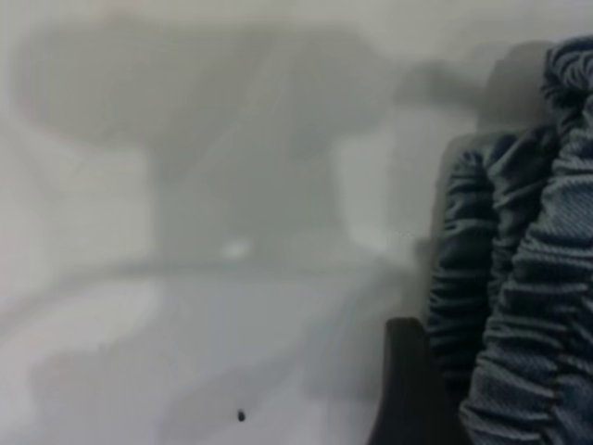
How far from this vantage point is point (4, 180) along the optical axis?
0.21 meters

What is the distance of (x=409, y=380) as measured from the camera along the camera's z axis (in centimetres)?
9.8

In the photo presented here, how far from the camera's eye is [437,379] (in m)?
0.10

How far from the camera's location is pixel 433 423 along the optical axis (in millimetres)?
86

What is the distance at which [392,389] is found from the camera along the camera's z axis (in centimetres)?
9.7

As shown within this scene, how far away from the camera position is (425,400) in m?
0.09

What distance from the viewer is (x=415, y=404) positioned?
9.1 centimetres
